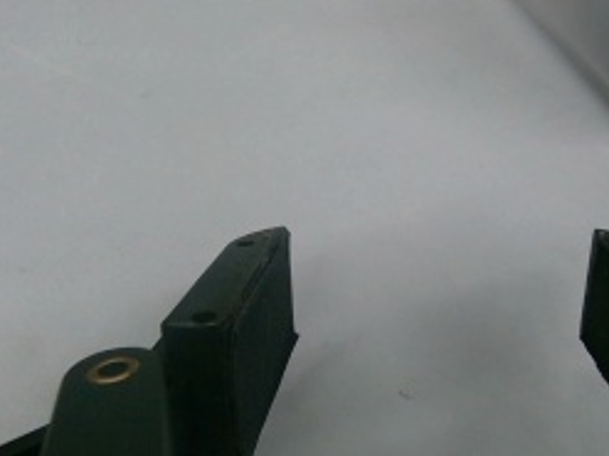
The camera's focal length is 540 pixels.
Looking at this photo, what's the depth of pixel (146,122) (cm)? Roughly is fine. 16 cm
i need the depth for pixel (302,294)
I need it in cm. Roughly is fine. 13 cm
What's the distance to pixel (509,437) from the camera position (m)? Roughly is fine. 0.10 m
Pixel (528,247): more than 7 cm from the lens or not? yep
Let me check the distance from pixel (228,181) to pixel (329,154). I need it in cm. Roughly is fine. 3 cm
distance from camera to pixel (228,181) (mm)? 148 mm
